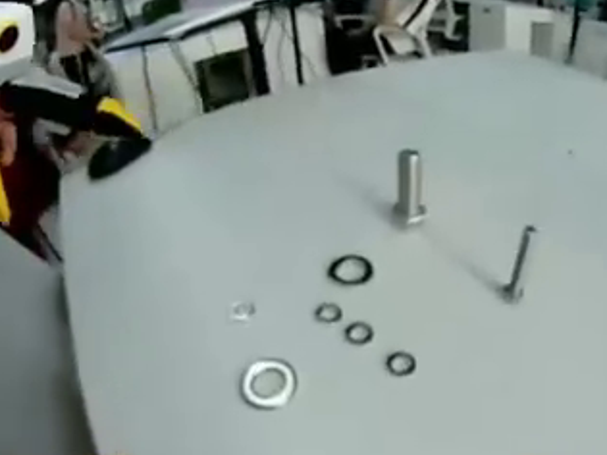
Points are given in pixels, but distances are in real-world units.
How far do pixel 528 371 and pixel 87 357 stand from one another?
1.017ft

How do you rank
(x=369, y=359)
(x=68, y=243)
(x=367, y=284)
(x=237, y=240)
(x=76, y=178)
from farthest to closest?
(x=76, y=178)
(x=68, y=243)
(x=237, y=240)
(x=367, y=284)
(x=369, y=359)

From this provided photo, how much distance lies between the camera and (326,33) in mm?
2389

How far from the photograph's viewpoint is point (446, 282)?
286 millimetres

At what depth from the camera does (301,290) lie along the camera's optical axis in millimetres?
298

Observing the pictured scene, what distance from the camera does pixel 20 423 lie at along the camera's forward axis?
0.202m

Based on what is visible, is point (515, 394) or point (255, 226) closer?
point (515, 394)

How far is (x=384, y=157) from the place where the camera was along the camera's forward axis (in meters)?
0.466

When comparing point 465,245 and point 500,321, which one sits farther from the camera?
point 465,245

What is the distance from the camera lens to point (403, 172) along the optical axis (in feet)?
1.054

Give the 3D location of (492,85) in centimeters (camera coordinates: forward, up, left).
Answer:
(70.2, 28.6, -35.8)

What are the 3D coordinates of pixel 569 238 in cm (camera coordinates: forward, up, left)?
(31.1, -0.1, -23.7)

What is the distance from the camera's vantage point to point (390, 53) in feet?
7.731

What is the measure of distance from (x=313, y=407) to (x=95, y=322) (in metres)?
0.198

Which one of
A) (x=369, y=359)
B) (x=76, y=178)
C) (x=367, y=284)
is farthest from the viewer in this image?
(x=76, y=178)

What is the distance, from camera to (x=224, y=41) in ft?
6.891

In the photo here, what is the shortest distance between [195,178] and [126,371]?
0.278 meters

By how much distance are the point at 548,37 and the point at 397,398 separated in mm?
3583

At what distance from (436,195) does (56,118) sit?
35.2 cm

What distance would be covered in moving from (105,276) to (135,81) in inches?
81.12

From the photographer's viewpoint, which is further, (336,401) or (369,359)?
(369,359)

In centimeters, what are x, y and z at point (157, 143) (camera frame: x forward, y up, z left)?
(61.4, 13.9, 23.0)

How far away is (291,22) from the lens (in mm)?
1996
